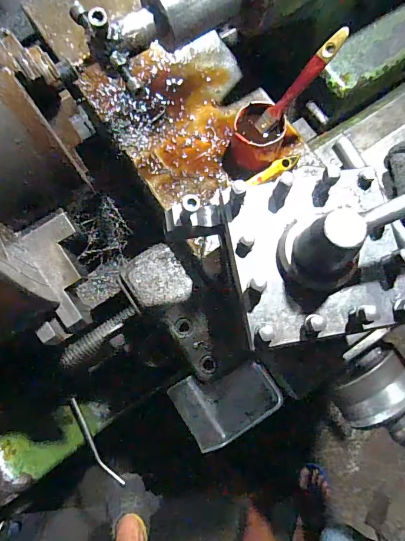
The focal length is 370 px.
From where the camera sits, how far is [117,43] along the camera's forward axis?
37.2cm

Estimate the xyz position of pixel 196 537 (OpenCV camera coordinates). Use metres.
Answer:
(-0.018, 0.837, 1.167)

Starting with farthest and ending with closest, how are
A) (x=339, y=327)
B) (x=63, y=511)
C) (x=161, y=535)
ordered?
(x=63, y=511)
(x=161, y=535)
(x=339, y=327)

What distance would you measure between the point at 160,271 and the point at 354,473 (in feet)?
3.692

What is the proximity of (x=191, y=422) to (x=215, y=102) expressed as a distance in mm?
457

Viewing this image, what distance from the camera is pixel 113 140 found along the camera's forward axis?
1.689ft

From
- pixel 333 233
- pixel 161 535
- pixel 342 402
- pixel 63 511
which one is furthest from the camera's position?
pixel 63 511

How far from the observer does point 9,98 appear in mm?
281

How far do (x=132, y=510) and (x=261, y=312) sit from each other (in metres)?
0.508

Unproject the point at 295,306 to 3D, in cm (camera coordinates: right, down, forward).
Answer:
(7.5, 2.9, 30.2)

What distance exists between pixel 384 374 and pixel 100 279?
479mm

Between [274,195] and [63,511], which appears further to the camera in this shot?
[63,511]

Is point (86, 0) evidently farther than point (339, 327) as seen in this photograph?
Yes

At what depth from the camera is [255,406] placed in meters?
0.501

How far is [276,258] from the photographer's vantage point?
30.9cm

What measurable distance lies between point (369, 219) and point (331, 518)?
1.275 metres

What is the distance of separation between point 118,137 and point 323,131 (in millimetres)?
332

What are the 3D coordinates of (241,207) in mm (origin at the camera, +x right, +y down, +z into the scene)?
(33, -54, 321)

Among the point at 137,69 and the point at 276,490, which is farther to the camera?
the point at 276,490

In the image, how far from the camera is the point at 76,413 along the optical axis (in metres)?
0.768

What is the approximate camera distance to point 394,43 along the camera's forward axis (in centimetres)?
55.2

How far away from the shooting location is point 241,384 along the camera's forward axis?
1.662 ft

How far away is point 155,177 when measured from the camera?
0.500 metres
